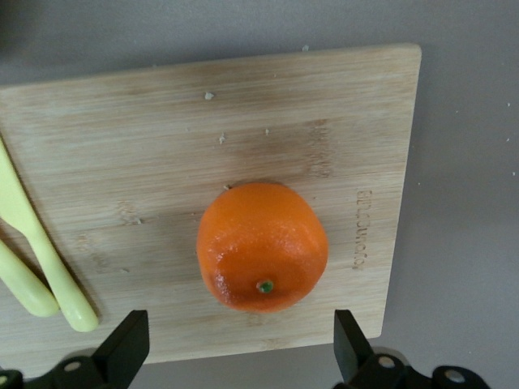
Operator: Which direction in the image, down or up, should the board at (162,130) be moved toward the orange at (263,247)?
Options: down | up
Robot: down
Operator: What lateral direction should the gripper take to retreat from the board at (162,130)?
Options: left | right
Robot: right
Operator: In this wrist-camera shot, is the orange at (263,247) to the right or the left of the board at (162,130)?
Options: right | left
Robot: right
